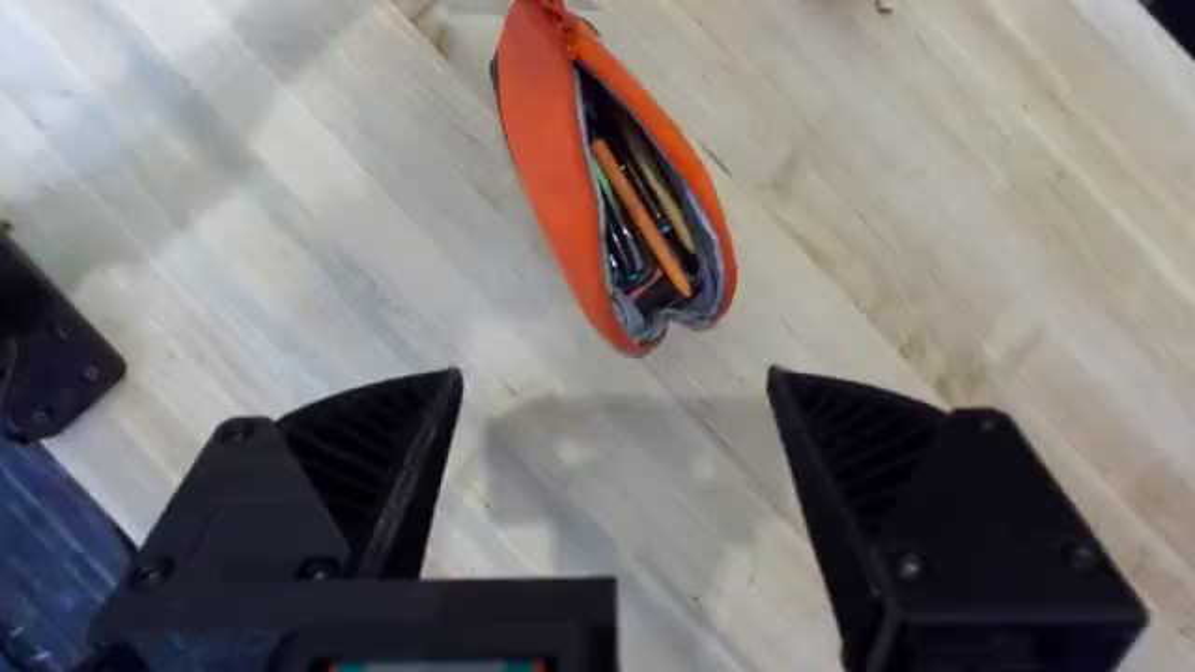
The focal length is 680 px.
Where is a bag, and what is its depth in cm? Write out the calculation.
Position in the image: (607, 165)
Edges: (533, 203), (679, 130)
Span in pixels = √((679 − 533)² + (203 − 130)²) = 163 px
Actual span ≈ 9.5 cm
Depth = focal length × actual span ÷ span in pixels = 680 × 9.5 ÷ 163 = 39.6 cm
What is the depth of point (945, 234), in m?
0.480
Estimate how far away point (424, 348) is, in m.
0.453
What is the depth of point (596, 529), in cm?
45.3
